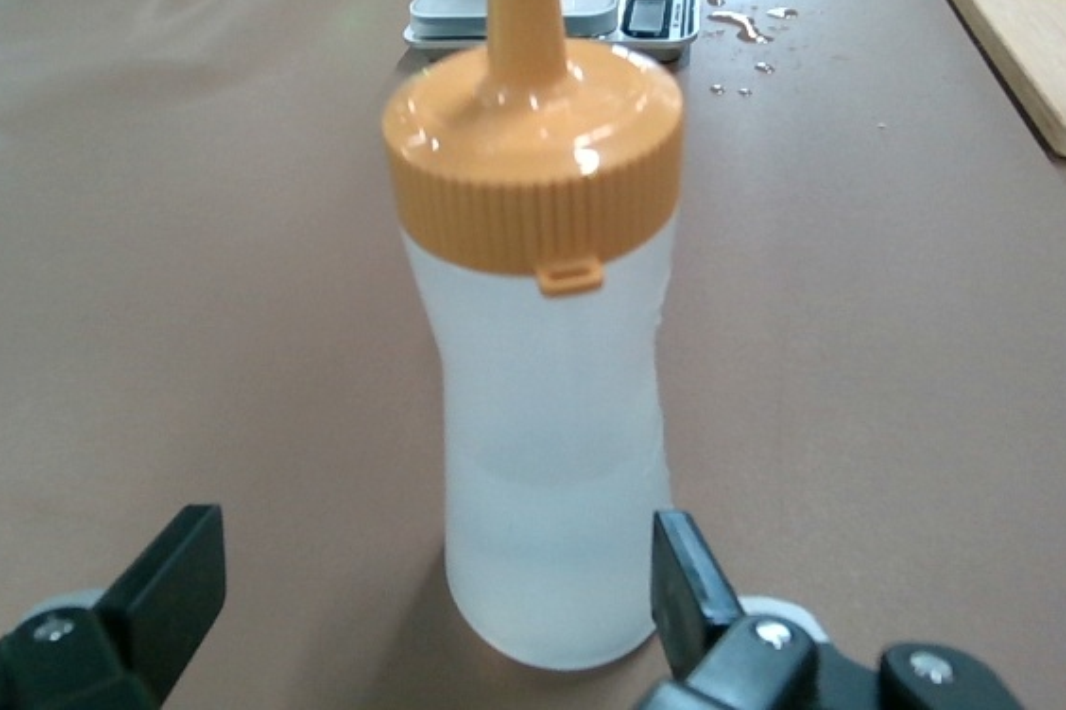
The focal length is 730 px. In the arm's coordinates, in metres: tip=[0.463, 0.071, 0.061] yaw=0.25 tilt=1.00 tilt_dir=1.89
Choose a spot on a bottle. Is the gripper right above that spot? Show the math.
Bottle: pixel (543, 371)
Spot straight below the gripper: (481, 648)
Error right in the image ≈ 0.025 m
Error up in the image ≈ 0.002 m
Image right, in the arm's axes = (cos(yaw), sin(yaw)) = (cos(0.25), sin(0.25)) = (0.969, 0.247)
Image up, in the arm's axes = (-sin(yaw), cos(yaw)) = (-0.247, 0.969)
Move = error right * image right + error up * image up = 0.025 * (0.969, 0.247) + 0.002 * (-0.247, 0.969) = (0.024, 0.008) m
Target = tip + move = (0.463, 0.071) + (0.024, 0.008) = (0.487, 0.079) m
Distance to move = sqrt(0.024^2 + 0.008^2) = 0.025 m
Lined up (within 0.02 m)? 0.025 >= 0.02, so no
